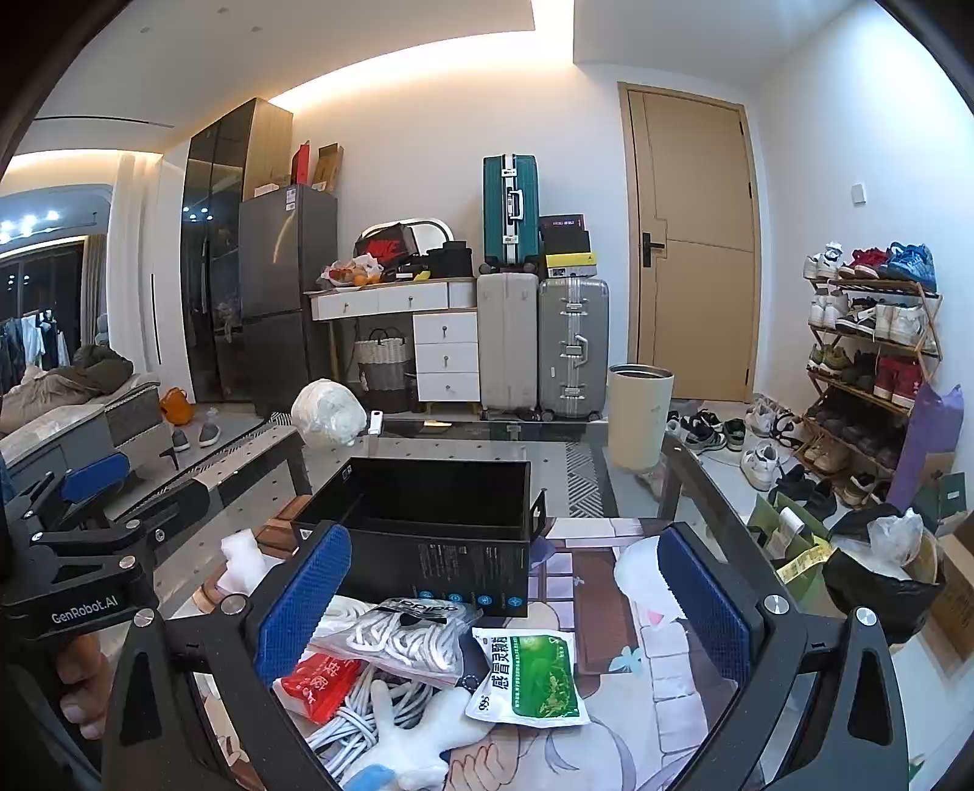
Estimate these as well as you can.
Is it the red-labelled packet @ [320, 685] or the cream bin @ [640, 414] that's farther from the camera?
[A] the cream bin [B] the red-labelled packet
[A] the cream bin
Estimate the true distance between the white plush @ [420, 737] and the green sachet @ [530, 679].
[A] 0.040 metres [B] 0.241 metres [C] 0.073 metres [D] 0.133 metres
[C] 0.073 metres
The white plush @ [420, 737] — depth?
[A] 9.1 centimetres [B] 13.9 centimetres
[B] 13.9 centimetres
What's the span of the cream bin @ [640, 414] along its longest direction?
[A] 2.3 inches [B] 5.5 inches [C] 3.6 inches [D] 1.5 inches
[B] 5.5 inches
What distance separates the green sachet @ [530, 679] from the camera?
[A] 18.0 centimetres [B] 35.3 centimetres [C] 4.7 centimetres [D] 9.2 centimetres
[A] 18.0 centimetres
